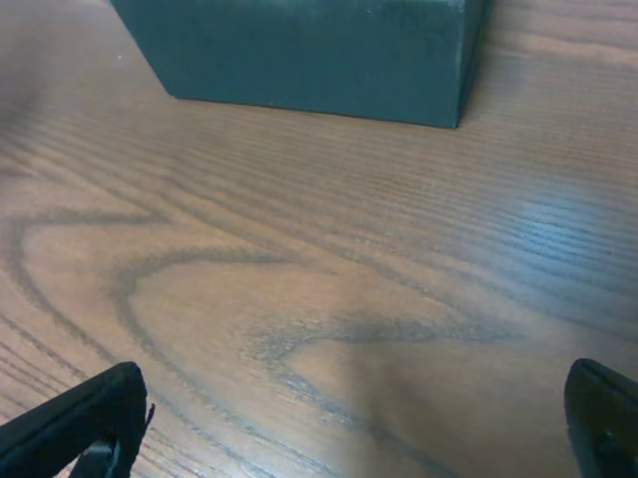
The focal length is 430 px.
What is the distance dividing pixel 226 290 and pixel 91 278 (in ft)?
0.272

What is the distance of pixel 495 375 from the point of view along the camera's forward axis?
17.4 cm

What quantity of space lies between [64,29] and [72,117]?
12.9 centimetres

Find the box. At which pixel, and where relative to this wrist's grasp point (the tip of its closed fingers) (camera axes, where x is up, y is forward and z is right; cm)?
[313,56], offset (13.5, 14.3, -0.9)

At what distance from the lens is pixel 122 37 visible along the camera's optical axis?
372 millimetres

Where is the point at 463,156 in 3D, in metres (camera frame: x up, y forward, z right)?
(0.046, 0.234, 0.080)

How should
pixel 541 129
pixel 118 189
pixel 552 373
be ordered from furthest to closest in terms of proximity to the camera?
1. pixel 118 189
2. pixel 541 129
3. pixel 552 373

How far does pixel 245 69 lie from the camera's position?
0.872 feet

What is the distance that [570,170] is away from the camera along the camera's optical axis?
215 millimetres

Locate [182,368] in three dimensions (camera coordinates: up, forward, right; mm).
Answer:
(-61, 208, -64)

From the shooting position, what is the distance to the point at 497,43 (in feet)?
0.898

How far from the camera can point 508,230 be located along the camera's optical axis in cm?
20.6

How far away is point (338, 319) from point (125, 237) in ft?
0.454

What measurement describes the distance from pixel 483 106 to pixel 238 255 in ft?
0.543

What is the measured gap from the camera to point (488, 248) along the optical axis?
0.203 meters

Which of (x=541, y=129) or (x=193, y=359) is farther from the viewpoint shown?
(x=541, y=129)

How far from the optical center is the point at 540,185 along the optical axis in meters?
0.214

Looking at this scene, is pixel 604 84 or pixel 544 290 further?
pixel 604 84
